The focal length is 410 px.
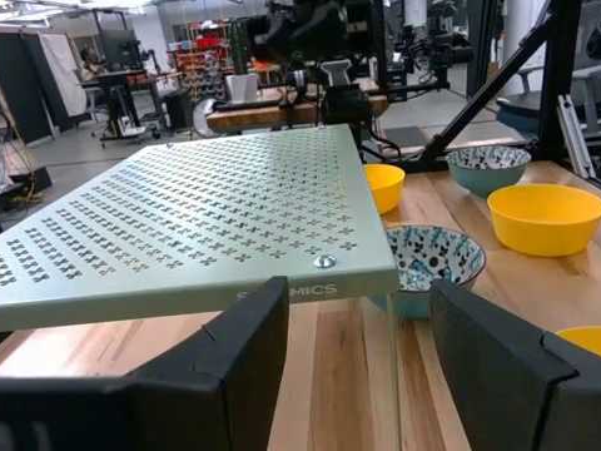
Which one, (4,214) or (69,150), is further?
(69,150)

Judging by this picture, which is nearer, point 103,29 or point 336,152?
point 336,152

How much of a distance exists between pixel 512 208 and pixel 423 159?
30.1 cm

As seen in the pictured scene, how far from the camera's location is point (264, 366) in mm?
78

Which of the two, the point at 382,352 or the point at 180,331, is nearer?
the point at 382,352

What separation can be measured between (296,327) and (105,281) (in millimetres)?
225

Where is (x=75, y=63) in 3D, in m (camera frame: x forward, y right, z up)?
(3.925, -2.088, 1.513)

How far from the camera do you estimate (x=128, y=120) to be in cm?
414.3

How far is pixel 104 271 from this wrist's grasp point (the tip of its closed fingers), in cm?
14.5

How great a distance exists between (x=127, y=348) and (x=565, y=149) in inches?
30.76

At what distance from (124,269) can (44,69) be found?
166.92 inches

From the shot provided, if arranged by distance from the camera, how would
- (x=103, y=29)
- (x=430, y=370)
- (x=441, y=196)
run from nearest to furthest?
(x=430, y=370)
(x=441, y=196)
(x=103, y=29)

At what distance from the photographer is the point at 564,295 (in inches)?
14.14

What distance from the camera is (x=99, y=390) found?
35mm

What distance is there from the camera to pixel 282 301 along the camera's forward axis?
92 mm

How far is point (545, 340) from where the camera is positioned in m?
0.069

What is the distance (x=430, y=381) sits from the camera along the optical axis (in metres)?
0.297

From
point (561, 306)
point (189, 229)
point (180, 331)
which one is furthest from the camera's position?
point (180, 331)

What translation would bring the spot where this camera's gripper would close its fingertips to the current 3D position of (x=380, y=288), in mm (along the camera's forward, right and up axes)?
(57, 15, -6)

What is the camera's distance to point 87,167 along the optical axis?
361.0 centimetres

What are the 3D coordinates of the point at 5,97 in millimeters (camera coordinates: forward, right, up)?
(3356, -2318, 1012)

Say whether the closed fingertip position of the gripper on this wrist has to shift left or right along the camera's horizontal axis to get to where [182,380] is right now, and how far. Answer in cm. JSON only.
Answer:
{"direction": "left", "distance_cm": 3.4}

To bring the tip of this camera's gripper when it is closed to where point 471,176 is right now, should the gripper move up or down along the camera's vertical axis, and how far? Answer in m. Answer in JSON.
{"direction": "up", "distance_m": 0.096}

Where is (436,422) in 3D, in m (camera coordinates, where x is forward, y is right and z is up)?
(0.264, 0.092, -0.133)

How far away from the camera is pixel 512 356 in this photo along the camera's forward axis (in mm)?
66

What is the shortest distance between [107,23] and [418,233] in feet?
14.639

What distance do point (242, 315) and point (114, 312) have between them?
0.123m
